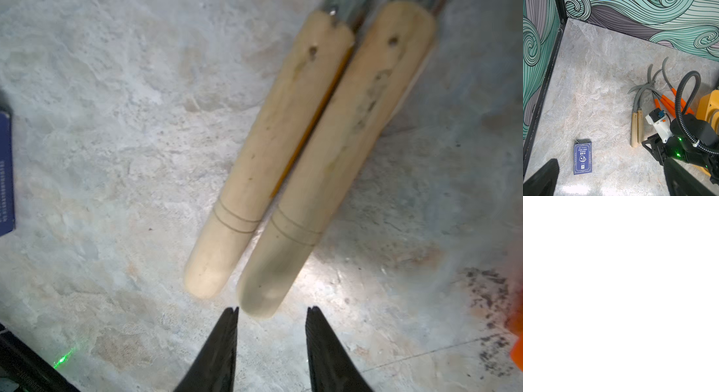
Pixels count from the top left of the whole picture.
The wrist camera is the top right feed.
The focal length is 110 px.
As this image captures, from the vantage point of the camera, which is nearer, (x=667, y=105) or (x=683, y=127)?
(x=683, y=127)

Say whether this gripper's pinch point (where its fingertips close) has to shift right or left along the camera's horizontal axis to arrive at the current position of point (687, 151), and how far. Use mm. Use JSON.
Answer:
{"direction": "right", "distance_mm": 154}

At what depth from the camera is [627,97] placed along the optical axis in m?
0.489

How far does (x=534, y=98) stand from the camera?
15.69 inches

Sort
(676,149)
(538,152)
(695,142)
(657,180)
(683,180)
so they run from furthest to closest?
1. (657,180)
2. (538,152)
3. (676,149)
4. (695,142)
5. (683,180)

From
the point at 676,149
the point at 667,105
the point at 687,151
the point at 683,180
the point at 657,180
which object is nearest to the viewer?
the point at 683,180

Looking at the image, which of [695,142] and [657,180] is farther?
[657,180]

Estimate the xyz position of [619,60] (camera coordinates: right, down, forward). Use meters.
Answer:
(-0.012, -0.164, 0.524)

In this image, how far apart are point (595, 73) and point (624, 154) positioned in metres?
0.332

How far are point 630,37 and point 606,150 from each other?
0.520 metres

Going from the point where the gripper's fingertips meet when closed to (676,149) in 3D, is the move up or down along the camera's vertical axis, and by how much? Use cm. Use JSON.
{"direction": "down", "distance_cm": 7.6}

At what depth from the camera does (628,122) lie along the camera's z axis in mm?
462

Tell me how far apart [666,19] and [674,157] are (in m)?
0.539

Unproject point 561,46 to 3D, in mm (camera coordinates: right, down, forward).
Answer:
(-262, -211, 460)

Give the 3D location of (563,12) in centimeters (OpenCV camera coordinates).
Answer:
(-27.2, -37.7, 49.9)

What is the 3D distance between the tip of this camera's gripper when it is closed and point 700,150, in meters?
0.219

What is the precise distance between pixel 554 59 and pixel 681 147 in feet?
1.757

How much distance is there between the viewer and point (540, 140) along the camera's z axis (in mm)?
352

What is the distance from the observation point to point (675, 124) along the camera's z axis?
26.8cm

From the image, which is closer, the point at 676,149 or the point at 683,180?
the point at 683,180

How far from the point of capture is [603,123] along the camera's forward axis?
431 millimetres

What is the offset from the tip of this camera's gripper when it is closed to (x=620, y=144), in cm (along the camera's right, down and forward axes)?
(0.4, 11.8, 33.7)

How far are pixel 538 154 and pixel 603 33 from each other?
545mm

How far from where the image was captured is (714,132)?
23.0 cm

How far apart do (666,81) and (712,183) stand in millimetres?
414

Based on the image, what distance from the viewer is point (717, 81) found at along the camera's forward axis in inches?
26.55

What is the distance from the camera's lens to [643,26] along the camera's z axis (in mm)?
564
